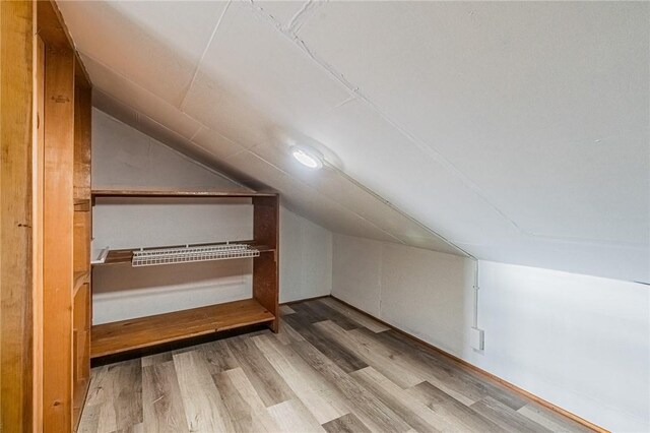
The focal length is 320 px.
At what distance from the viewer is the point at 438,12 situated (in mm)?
562

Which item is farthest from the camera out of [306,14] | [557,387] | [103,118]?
[103,118]

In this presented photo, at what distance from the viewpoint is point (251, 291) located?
9.29 ft

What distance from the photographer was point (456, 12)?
551mm

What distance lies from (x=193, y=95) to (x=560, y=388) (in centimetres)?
218

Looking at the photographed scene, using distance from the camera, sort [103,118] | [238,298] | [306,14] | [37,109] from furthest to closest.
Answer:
[238,298] → [103,118] → [37,109] → [306,14]

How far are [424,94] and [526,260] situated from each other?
1.26m

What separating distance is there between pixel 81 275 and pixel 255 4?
157 cm

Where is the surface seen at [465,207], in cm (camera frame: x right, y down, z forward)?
(56, -3, 127)

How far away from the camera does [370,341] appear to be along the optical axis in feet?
7.68

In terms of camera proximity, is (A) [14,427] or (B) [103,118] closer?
(A) [14,427]

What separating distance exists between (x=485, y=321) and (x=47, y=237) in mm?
2196

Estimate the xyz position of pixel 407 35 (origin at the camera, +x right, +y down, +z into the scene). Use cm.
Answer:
(16, -35, 62)

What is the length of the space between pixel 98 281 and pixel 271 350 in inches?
51.3

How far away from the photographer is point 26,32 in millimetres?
763

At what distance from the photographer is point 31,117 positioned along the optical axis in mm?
762

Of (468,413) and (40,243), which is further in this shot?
(468,413)

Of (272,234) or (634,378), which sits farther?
(272,234)

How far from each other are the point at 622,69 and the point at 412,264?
195 centimetres

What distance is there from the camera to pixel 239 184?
108 inches

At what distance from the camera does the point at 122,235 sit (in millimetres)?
2287

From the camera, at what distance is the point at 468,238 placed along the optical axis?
1639 mm

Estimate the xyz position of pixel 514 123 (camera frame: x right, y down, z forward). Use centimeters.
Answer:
(43, -21, 73)
